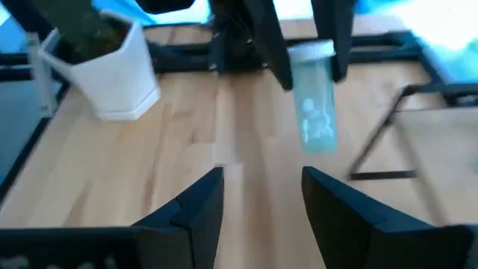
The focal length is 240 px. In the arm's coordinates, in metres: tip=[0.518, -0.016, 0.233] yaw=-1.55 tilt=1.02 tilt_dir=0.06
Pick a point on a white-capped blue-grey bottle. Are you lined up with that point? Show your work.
White-capped blue-grey bottle: at (311, 54)
Spot straight below the gripper: (264, 268)
Gap right in the picture ≈ 0.023 m
Gap up in the picture ≈ 0.047 m
Picture right, in the arm's axes = (cos(yaw), sin(yaw)) = (cos(-1.55), sin(-1.55)) = (0.021, -1.000)
Picture up, in the arm's axes = (-sin(yaw), cos(yaw)) = (1.000, 0.021)
Move = gap right × picture right + gap up × picture up = 0.023 × (0.021, -1.000) + 0.047 × (1.000, 0.021) = (0.047, -0.022) m
Target = tip + move = (0.518, -0.016) + (0.047, -0.022) = (0.565, -0.038) m
Distance to move = √(0.047² + (-0.022)²) = 0.052 m
Lined up (within 0.02 m)? 0.052 ≥ 0.02, so no
